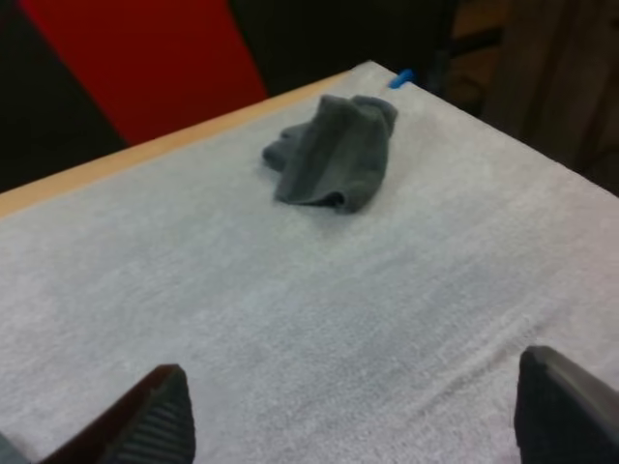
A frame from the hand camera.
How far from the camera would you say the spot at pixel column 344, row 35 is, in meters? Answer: Approximately 1.20 meters.
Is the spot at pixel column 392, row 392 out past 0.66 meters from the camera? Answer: no
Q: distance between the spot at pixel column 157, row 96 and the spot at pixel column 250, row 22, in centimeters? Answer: roughly 21 centimeters
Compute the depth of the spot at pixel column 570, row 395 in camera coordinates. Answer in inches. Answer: Approximately 3 inches.
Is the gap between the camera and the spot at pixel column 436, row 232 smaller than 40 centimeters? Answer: no
